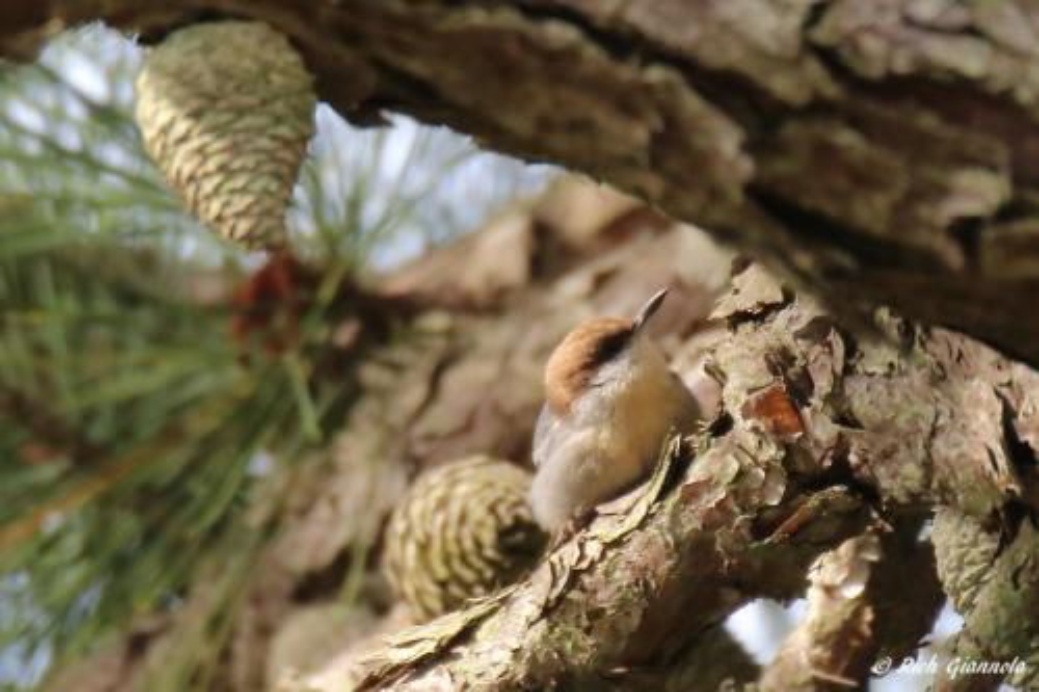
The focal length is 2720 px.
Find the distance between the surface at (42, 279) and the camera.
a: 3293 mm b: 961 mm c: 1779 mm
b
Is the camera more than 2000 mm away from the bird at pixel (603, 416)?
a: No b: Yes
a
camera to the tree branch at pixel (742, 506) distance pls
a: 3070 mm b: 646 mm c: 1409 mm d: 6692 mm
b
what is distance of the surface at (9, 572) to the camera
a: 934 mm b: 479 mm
a
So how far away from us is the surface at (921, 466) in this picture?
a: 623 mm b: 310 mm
a
